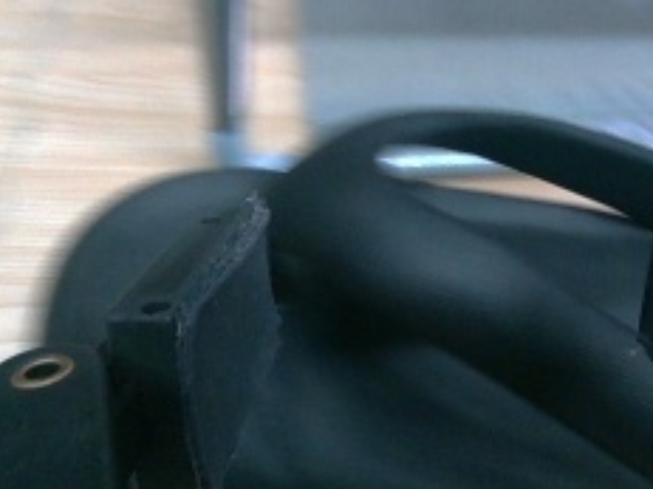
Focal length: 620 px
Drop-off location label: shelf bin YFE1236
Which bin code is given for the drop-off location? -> YFE1236
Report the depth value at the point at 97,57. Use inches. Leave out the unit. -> 10.1
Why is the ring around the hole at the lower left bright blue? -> The ring at the lower left isn't blue; it is a brassy, copper-like colour.
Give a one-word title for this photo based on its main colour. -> Black
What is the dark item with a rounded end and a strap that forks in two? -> It looks like a black flip-flop.
